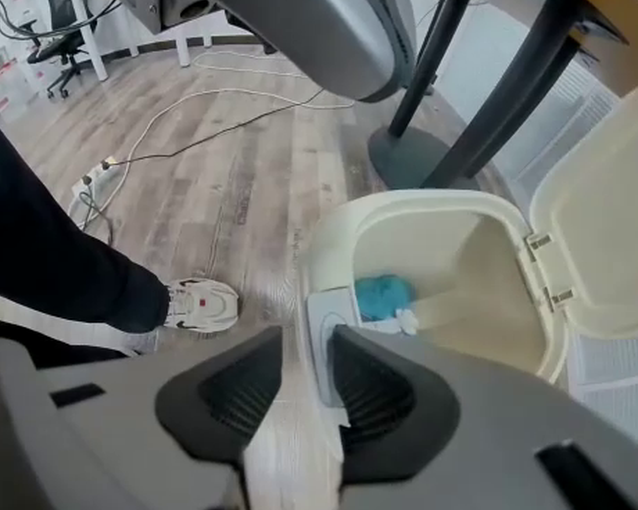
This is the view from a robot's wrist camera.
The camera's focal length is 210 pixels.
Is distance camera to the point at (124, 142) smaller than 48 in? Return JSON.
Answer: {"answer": true}
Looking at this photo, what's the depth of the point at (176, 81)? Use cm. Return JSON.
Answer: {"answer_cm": 78.0}
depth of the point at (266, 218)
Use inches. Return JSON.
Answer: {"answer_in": 22.3}
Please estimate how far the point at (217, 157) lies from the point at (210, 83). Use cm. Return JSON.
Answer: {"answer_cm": 61.9}
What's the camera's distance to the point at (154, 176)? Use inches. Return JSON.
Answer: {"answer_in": 21.3}
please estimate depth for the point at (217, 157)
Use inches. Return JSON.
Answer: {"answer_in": 24.1}
